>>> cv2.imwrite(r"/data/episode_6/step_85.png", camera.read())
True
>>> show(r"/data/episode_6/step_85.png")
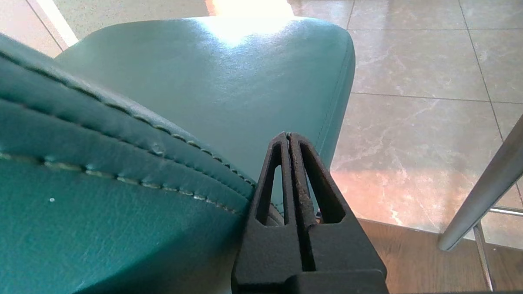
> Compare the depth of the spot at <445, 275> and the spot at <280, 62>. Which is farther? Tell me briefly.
The spot at <445, 275> lies farther out.
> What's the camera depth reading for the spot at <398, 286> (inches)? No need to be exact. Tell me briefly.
About 26 inches.
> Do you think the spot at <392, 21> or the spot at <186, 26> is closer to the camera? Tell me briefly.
That would be the spot at <186, 26>.
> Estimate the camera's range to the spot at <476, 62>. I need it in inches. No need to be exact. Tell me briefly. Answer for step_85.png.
48 inches.
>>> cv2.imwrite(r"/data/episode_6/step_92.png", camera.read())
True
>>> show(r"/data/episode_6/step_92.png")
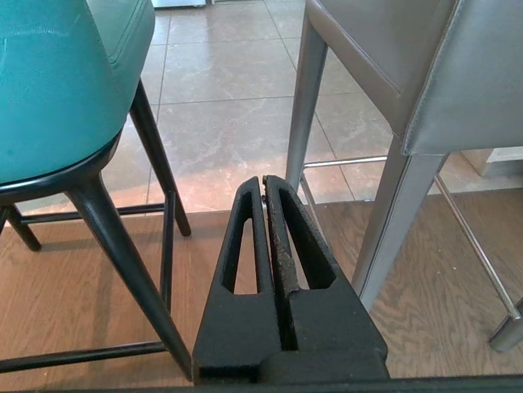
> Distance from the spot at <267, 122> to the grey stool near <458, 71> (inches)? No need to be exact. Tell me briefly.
I'd say 41 inches.
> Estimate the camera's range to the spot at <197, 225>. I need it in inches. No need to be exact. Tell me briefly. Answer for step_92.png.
It's about 38 inches away.
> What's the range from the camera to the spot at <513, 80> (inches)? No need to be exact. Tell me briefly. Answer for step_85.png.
It's roughly 43 inches from the lens.
